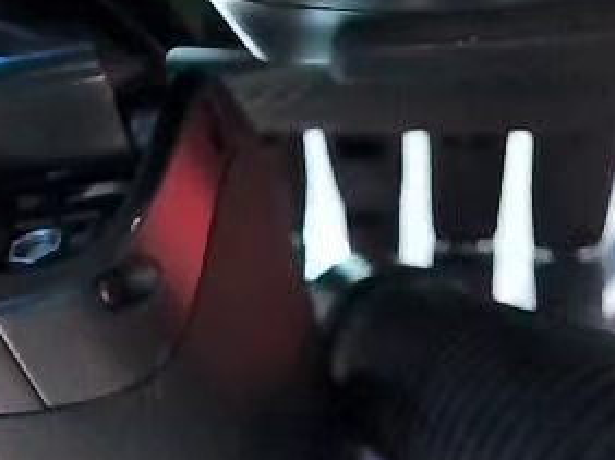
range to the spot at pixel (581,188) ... 4.6 inches
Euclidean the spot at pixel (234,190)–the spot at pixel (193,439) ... 1.0 inches
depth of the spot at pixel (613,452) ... 2.2 inches
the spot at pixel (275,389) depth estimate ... 2.7 inches
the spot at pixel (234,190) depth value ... 2.7 inches
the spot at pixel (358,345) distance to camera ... 3.6 inches
